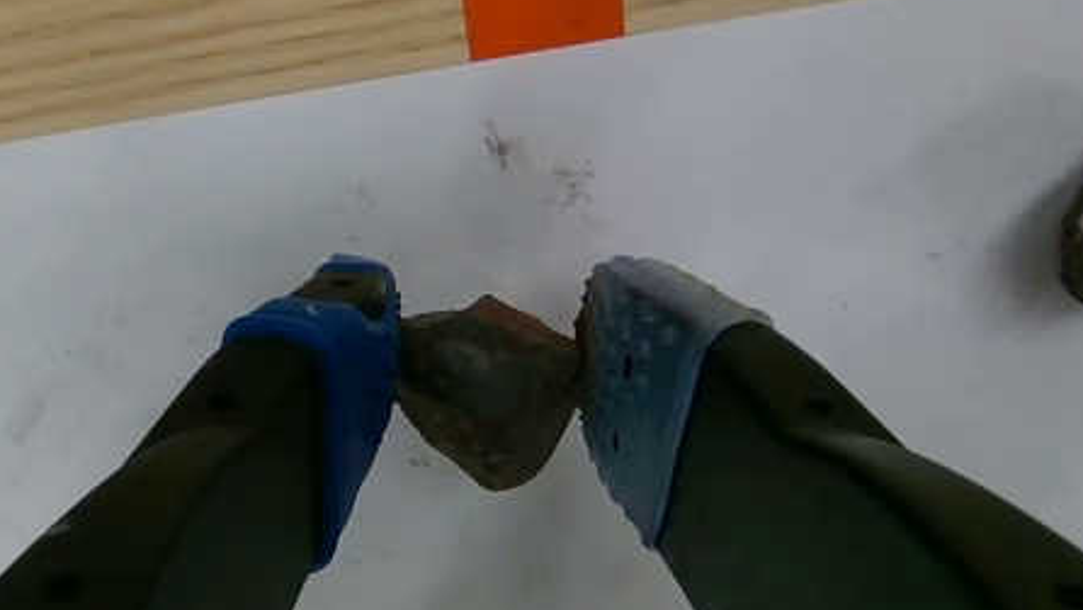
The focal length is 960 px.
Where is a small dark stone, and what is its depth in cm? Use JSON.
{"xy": [489, 377], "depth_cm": 13.3}
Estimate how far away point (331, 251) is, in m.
0.135
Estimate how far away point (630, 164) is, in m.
0.128
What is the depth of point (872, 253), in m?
0.131
